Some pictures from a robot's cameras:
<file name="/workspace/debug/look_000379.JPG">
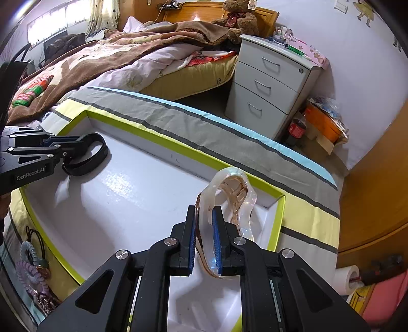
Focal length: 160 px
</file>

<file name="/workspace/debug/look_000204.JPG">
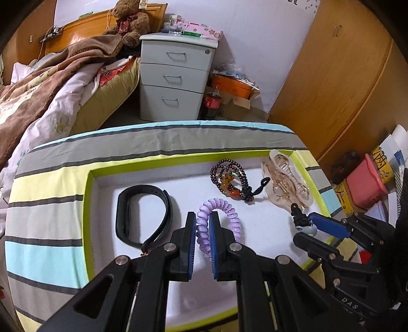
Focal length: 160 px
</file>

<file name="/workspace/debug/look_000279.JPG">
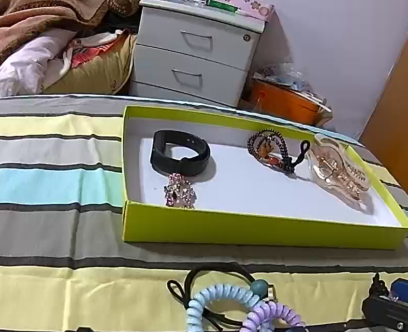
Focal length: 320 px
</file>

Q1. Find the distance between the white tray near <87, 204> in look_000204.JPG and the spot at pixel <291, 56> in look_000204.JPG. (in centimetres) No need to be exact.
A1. 146 cm

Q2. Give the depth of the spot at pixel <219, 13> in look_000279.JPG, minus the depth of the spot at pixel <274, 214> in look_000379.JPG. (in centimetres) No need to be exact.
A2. 86 cm

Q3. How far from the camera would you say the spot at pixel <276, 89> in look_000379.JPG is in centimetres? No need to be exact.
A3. 66 cm

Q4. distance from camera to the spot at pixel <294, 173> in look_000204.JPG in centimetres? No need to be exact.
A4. 19 cm

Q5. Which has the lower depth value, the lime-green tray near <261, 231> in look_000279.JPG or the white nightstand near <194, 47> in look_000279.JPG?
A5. The lime-green tray

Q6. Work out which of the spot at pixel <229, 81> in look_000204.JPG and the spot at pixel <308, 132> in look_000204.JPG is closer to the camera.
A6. The spot at pixel <308, 132> in look_000204.JPG

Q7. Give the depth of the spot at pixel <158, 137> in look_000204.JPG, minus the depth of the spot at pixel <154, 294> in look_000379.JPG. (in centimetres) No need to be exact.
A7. 17 cm

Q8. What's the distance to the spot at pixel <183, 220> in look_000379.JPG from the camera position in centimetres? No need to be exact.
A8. 14 cm

